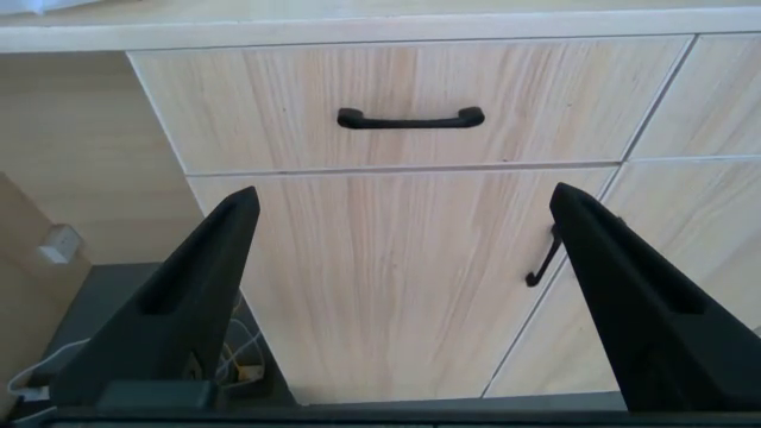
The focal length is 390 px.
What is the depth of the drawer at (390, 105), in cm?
34.2
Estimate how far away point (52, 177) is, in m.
0.971
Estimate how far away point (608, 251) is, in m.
0.095
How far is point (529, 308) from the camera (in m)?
0.682
